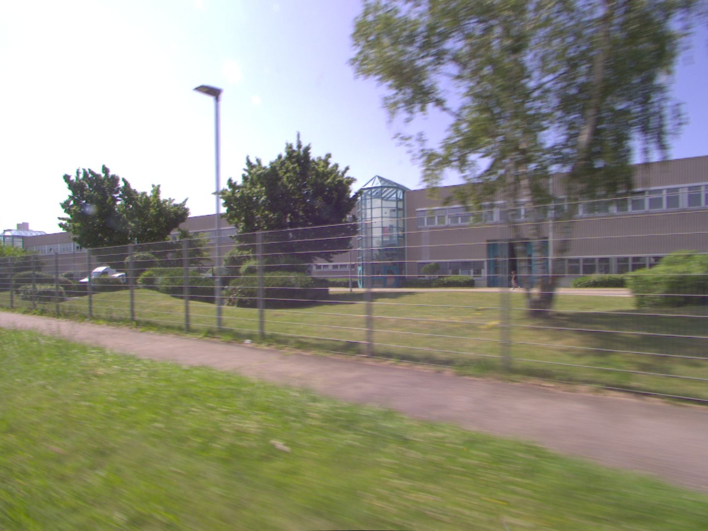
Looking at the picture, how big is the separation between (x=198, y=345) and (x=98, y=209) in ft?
77.7

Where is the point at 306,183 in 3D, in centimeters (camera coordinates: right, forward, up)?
(-280, 2569, 461)

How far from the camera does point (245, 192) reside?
22699 millimetres

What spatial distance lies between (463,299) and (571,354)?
1317cm

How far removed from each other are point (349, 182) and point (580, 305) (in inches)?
552

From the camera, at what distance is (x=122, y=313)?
1294 centimetres

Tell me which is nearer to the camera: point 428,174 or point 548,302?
point 548,302

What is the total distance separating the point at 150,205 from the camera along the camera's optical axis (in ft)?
94.5

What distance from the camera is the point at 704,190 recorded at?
34599 mm

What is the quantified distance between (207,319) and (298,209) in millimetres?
16422

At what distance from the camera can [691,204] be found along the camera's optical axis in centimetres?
4082

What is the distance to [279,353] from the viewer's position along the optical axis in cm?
753

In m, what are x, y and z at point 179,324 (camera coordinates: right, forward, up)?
(-4.23, 10.56, -1.39)

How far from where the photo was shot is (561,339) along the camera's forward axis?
6.53m

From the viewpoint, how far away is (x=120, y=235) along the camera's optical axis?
28.7 metres

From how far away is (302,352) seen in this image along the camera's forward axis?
746 centimetres

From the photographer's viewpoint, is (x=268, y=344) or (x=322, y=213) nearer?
(x=268, y=344)

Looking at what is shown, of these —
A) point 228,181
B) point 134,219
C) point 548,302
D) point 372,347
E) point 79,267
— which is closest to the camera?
point 372,347

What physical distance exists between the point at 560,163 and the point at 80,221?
29.9 meters

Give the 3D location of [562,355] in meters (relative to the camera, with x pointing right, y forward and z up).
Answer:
(2.86, 5.92, -1.19)

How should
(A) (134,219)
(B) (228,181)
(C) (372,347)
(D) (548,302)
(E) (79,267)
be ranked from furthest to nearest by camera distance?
(A) (134,219), (B) (228,181), (E) (79,267), (D) (548,302), (C) (372,347)

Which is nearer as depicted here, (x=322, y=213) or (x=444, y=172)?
(x=444, y=172)

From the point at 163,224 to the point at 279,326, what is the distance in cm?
2475
